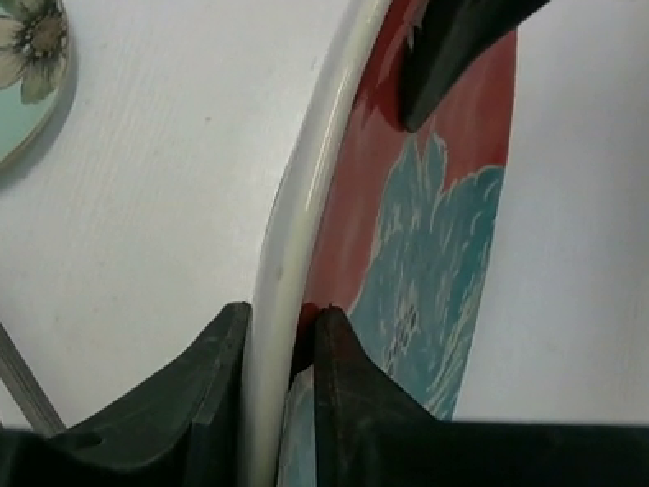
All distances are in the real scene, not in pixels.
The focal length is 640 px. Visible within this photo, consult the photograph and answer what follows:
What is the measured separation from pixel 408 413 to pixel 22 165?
0.398 metres

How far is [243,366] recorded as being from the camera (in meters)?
0.113

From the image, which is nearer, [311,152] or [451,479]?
[451,479]

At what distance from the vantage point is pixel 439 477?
0.124 feet

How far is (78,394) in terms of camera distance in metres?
0.384

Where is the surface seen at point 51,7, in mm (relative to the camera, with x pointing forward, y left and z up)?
(428, 185, 160)

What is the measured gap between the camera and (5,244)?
0.404 m

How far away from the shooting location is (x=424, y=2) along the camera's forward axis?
15.4 cm

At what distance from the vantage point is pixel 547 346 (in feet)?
1.302

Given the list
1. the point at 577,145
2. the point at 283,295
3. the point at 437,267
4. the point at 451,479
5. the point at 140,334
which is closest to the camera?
the point at 451,479

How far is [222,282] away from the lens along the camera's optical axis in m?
0.401

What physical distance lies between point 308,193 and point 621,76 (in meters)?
0.399

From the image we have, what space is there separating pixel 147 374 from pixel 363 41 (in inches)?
12.47

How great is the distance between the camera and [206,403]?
8.9 cm

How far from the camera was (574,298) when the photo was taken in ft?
1.325

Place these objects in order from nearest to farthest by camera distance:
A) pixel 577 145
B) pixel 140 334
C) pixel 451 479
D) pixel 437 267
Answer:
pixel 451 479 → pixel 437 267 → pixel 140 334 → pixel 577 145

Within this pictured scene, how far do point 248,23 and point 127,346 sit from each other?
0.231m

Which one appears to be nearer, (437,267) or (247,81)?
(437,267)

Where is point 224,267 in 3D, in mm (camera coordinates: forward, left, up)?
(404, 63, -15)

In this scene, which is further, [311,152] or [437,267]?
[437,267]

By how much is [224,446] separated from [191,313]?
1.015 feet

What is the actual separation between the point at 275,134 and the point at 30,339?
202 mm

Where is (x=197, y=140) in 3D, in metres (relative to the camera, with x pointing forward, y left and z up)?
(0.423, 0.084, 0.068)
